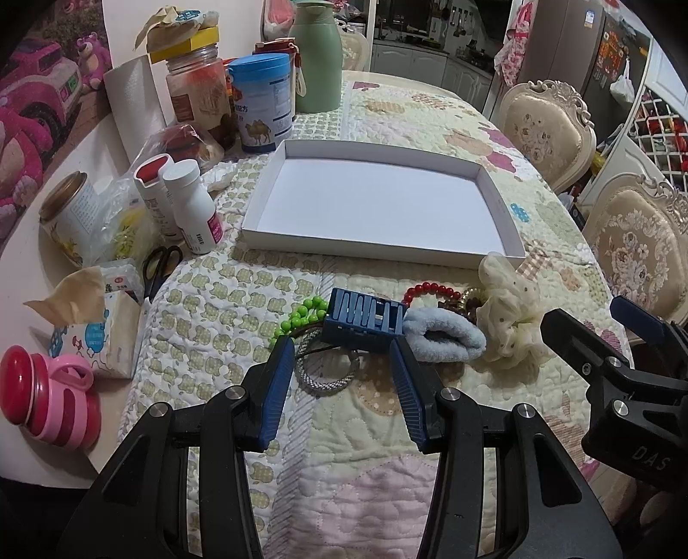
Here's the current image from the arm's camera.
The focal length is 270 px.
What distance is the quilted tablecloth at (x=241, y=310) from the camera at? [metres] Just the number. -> 0.253
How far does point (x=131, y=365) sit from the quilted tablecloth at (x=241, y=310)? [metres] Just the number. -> 0.142
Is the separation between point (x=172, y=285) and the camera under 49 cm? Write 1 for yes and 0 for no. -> 1
